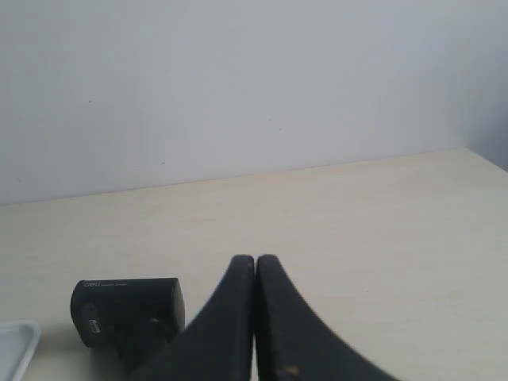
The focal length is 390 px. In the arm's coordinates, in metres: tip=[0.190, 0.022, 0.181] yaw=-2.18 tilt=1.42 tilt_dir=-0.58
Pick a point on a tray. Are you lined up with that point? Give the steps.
Tray: at (14, 349)
Going straight down, the gripper lands: below the image
Gap right in the image ≈ -0.263 m
Gap up in the image ≈ 0.167 m
Image right, in the arm's axes = (cos(yaw), sin(yaw)) = (cos(-2.18), sin(-2.18)) = (-0.572, -0.820)
Image up, in the arm's axes = (-sin(yaw), cos(yaw)) = (0.820, -0.572)
Move = gap right · image right + gap up · image up = -0.263 · (-0.572, -0.820) + 0.167 · (0.820, -0.572) = (0.287, 0.120) m
Goal = tip + move = (0.190, 0.022) + (0.287, 0.120) = (0.477, 0.142) m
Distance to move = √(0.287² + 0.120²) = 0.311 m
Lined up (within 0.02 m)? 0.311 ≥ 0.02, so no
